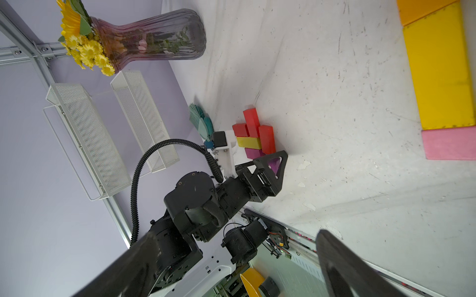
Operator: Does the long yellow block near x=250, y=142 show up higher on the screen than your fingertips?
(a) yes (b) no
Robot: a
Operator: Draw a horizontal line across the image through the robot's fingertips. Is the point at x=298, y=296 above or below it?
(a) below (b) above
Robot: a
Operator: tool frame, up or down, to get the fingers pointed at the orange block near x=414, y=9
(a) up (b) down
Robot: a
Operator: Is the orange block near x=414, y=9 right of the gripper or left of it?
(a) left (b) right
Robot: b
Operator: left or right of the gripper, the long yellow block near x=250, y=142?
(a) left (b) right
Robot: b
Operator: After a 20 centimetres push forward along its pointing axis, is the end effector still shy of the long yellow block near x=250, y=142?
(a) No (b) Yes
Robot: b
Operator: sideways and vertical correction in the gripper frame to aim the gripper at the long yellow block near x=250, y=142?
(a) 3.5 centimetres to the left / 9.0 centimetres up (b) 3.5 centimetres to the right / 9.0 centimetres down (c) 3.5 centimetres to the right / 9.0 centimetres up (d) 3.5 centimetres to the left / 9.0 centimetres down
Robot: b
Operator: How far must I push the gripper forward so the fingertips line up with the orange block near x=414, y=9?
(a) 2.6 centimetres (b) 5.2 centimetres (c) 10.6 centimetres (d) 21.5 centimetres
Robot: c
